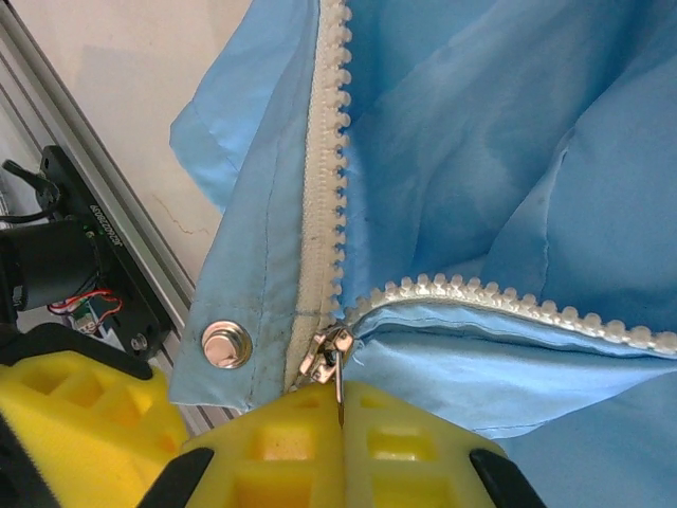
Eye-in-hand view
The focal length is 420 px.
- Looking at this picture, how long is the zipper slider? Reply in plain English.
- Somewhere around 0.014 metres.
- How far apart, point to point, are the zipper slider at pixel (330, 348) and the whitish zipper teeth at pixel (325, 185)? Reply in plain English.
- Around 0.036 metres, point to point.
